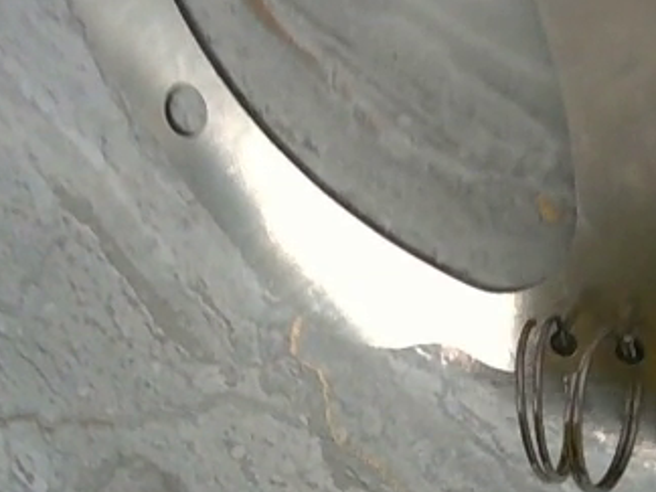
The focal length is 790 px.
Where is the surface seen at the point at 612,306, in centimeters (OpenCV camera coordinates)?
(4.1, 0.9, 11.1)

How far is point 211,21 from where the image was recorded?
13.5 cm

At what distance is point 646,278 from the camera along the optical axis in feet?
0.355

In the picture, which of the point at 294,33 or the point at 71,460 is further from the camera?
the point at 71,460

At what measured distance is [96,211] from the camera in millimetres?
156

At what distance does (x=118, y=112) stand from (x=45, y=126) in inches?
0.74

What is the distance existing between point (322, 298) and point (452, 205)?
0.029m

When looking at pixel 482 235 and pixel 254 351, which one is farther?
pixel 254 351

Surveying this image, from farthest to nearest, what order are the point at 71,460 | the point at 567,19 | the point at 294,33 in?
the point at 71,460, the point at 294,33, the point at 567,19

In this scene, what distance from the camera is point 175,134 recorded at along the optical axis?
14.3 cm

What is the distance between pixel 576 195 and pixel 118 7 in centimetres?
8.7

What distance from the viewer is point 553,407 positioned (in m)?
0.119

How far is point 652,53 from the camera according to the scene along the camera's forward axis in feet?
0.335

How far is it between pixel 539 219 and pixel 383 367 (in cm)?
3.7

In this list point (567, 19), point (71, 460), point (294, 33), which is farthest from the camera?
point (71, 460)

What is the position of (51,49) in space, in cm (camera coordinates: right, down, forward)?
(-5.1, -3.7, 15.3)

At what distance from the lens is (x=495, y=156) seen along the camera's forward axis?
116 millimetres

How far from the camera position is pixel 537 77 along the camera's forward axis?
110 millimetres

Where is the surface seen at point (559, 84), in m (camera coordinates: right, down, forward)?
(0.033, -0.023, 0.109)

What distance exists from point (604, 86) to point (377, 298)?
0.162 ft

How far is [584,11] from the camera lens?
4.15 inches

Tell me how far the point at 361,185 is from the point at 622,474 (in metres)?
0.060

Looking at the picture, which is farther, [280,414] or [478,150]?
[280,414]
